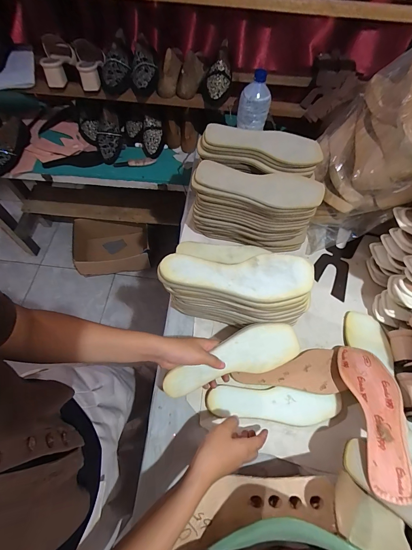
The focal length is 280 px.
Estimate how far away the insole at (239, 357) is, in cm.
47.1
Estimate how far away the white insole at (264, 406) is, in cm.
49.5
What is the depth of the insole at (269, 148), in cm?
56.9
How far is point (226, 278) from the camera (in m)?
0.43
